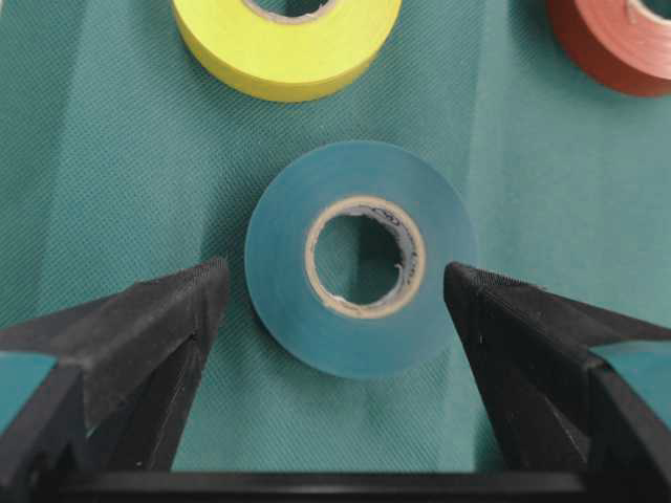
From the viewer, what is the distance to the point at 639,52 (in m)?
0.224

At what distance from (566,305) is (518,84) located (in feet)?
0.446

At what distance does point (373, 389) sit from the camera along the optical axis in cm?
21.3

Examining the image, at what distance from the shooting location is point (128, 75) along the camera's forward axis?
0.697 feet

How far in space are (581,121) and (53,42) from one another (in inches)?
7.09

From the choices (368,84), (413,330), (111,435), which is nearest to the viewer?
(111,435)

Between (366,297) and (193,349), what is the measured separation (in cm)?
8.3

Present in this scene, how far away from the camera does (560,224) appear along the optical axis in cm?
23.1

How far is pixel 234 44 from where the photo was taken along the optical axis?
20.0 centimetres

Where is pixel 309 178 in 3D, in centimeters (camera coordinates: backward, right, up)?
(-19.9, -0.4, 2.1)

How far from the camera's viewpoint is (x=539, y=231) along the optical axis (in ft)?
0.753

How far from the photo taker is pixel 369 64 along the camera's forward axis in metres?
0.220

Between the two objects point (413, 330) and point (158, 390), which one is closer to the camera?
point (158, 390)

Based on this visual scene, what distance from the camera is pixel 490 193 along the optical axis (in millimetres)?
228

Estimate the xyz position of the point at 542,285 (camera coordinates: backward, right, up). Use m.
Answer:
(-0.227, 0.074, -0.013)

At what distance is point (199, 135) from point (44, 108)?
0.158 ft

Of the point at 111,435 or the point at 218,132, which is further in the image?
the point at 218,132

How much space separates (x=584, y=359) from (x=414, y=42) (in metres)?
0.162

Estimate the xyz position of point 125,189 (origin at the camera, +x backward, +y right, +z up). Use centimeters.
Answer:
(-20.8, -6.2, 1.8)

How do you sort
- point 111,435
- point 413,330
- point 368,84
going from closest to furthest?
point 111,435, point 413,330, point 368,84

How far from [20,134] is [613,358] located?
18.2 centimetres

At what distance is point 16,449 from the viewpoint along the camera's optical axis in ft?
0.294

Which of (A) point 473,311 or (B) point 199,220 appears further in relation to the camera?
(B) point 199,220
